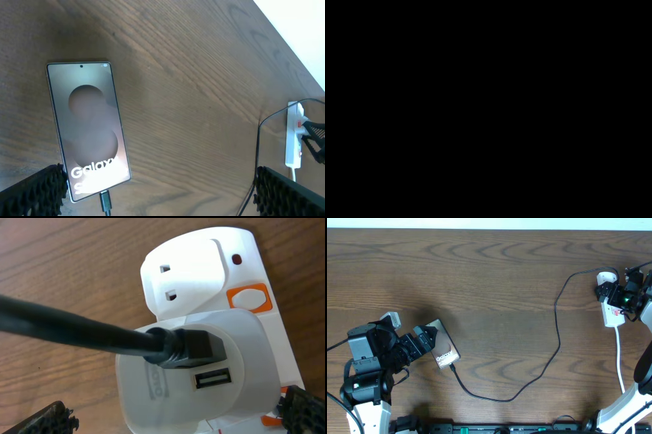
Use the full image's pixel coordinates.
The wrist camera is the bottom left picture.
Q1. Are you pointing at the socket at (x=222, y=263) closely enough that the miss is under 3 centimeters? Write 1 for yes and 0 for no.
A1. 0

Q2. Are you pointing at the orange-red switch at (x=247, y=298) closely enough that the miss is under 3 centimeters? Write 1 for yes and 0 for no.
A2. 0

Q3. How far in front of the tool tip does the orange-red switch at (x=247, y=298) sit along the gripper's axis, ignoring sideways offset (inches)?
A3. 1.5 inches

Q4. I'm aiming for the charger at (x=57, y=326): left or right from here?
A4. left

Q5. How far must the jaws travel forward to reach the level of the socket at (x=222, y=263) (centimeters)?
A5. 4.8 centimeters

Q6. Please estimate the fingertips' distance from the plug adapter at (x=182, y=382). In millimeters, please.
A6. 22 millimeters

